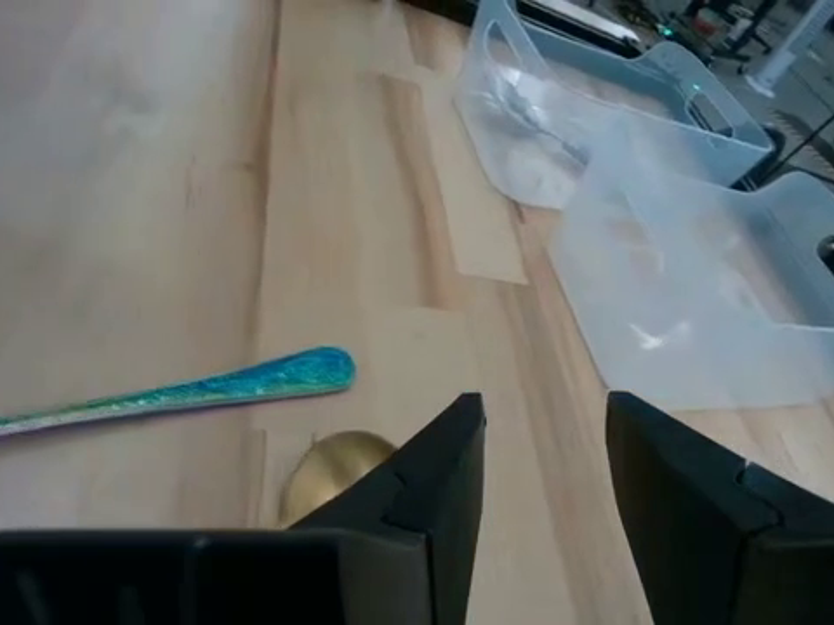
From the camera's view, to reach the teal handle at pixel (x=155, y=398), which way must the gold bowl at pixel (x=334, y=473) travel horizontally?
left
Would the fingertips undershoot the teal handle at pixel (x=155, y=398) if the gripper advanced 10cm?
nope
